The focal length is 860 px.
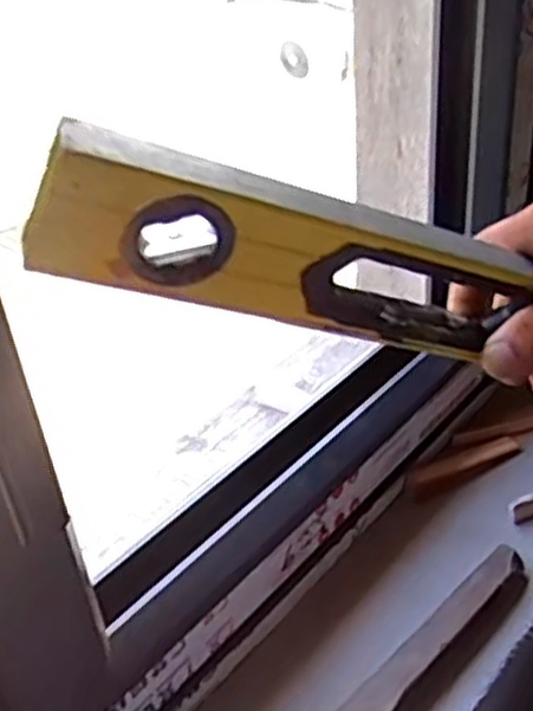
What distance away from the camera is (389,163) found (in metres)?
0.87

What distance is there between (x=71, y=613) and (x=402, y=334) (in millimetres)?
230

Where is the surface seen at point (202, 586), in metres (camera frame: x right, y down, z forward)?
(-0.039, 0.148, 0.560)

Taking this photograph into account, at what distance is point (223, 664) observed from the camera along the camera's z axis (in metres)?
0.60

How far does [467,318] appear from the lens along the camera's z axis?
0.45 m

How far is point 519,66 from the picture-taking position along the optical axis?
2.171 feet

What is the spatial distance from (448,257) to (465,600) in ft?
1.06

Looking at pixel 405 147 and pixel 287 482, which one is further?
pixel 405 147

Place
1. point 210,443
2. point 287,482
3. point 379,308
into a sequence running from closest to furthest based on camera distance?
point 379,308 → point 287,482 → point 210,443

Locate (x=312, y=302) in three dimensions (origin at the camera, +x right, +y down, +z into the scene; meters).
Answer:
(0.022, -0.024, 0.392)

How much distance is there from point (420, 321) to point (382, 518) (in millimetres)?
328

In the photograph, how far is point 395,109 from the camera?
0.85 metres

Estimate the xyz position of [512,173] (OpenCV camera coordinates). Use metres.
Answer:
(0.217, -0.161, 0.737)

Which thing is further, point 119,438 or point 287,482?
point 119,438

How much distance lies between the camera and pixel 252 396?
0.87 meters

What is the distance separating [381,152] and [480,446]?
0.33 metres

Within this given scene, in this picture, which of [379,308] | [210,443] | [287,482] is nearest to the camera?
[379,308]

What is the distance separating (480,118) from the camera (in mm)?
675

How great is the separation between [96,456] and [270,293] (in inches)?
19.22

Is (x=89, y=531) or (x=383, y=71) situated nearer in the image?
(x=89, y=531)

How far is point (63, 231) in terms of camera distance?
34.0cm

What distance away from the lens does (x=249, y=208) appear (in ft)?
1.14

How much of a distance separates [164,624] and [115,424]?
1.128 ft
